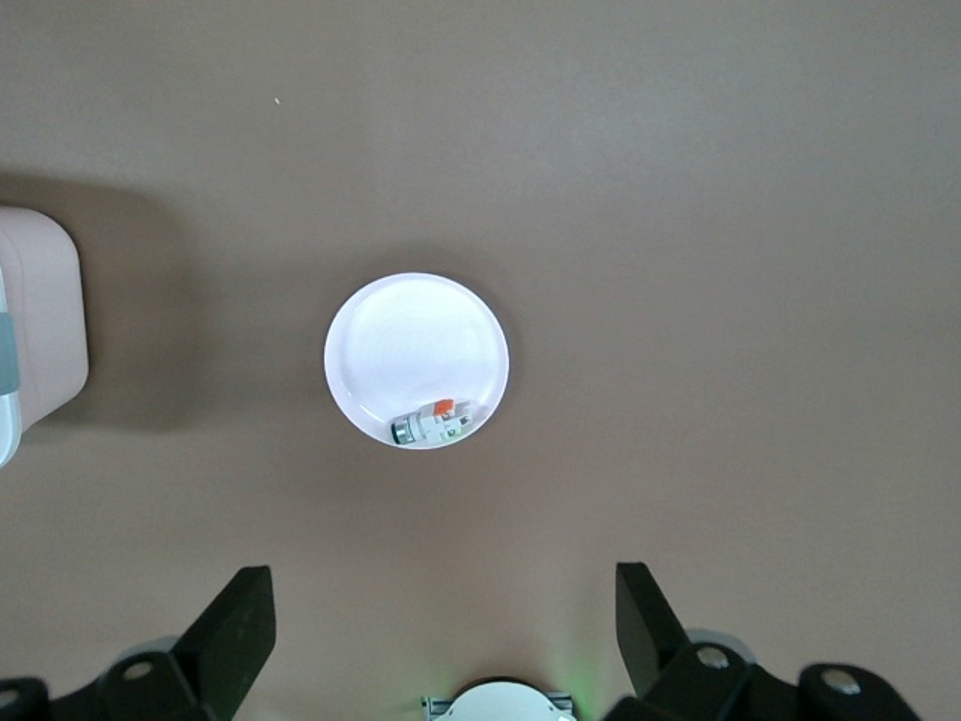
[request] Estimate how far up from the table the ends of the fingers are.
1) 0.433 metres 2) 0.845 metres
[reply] 1
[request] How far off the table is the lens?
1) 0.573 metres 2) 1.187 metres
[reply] 1
